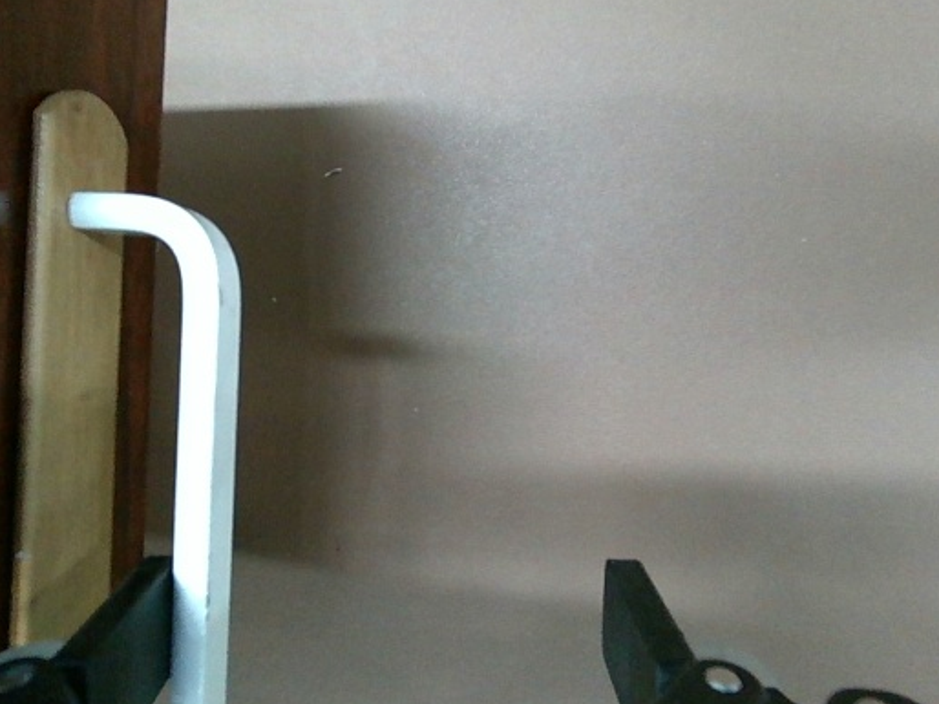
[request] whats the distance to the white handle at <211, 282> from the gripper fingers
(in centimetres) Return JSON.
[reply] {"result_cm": 8.1}
